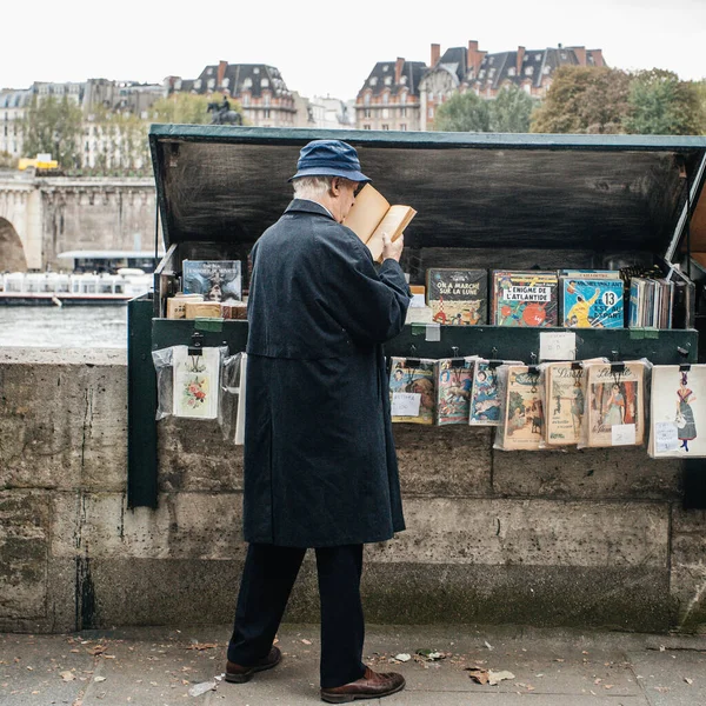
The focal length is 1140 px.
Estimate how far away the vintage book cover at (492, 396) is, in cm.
405.1
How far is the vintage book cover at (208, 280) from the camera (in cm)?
453.5
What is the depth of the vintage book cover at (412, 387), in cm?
407.4
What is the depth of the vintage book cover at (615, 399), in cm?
396.9
